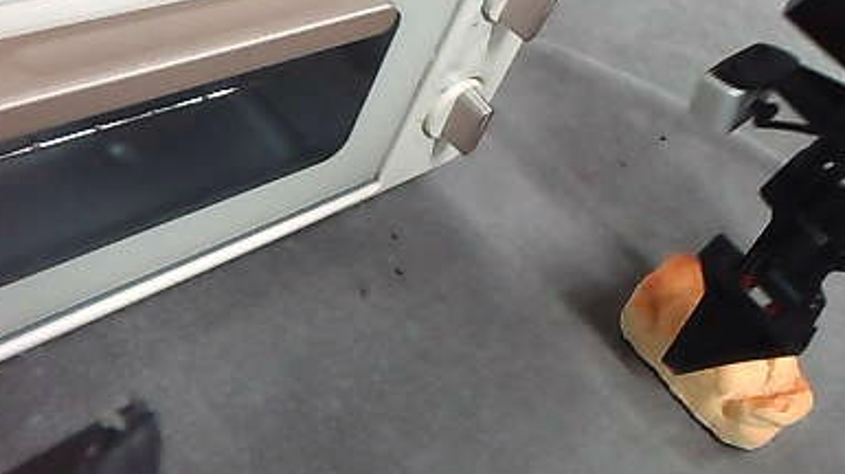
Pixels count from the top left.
fingertips to the golden-orange bread at <747, 402>, forward component along the approach axis only (millimeters)? Number only. 319
Lateral shift needed to align the end effector with the golden-orange bread at <747, 402> (millimeters)? Number only. Positive means right. 107
